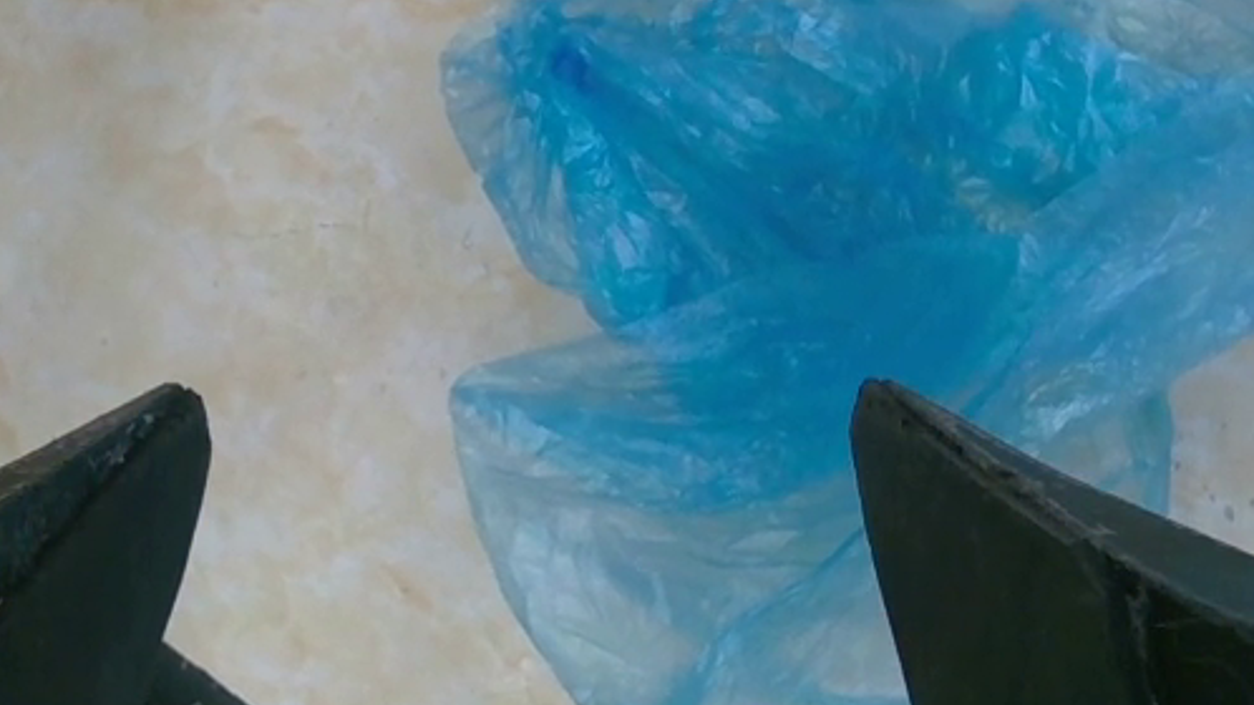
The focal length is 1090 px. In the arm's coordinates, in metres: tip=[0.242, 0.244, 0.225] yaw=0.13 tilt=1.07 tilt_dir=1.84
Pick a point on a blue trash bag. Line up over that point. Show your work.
Blue trash bag: pixel (872, 147)
Spot straight below the gripper: (670, 435)
Offset right in the image ≈ 0.056 m
Offset up in the image ≈ 0.081 m
Image right, in the arm's axes = (cos(yaw), sin(yaw)) = (cos(0.13), sin(0.13)) = (0.992, 0.130)
Image up, in the arm's axes = (-sin(yaw), cos(yaw)) = (-0.130, 0.992)
Move = offset right × image right + offset up × image up = 0.056 × (0.992, 0.130) + 0.081 × (-0.130, 0.992) = (0.045, 0.088) m
Target = tip + move = (0.242, 0.244) + (0.045, 0.088) = (0.287, 0.332) m
Distance to move = √(0.045² + 0.088²) = 0.099 m
Already lined up (within 0.02 m)? 0.099 ≥ 0.02, so no
